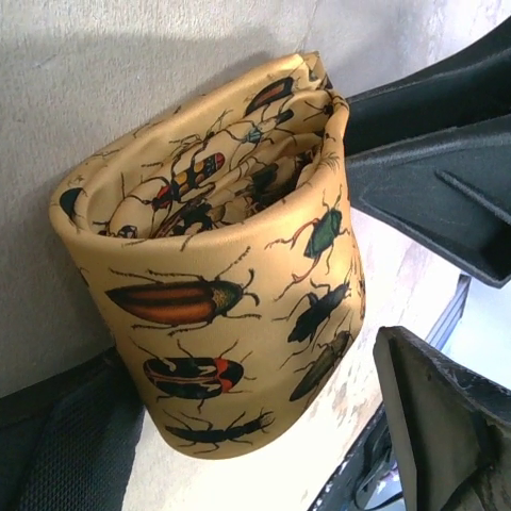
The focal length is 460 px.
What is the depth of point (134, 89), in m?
0.121
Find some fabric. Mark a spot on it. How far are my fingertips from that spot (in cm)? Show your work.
Where the fingertips would meet: pixel (274, 337), depth ≈ 14.8 cm
Fabric: pixel (202, 210), depth ≈ 13.1 cm
Ahead = object depth - fingertip depth = 13.1 - 14.8 = -1.7 cm
Right of the fingertips ≈ -2.0 cm
Down from the fingertips ≈ -3.9 cm
Total distance = sqrt(ahead^2 + right^2 + down^2) = sqrt((-1.7)^2 + (-2.0)^2 + (-3.9)^2) = 4.7 cm
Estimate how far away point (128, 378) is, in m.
0.122
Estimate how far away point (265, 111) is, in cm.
14.0
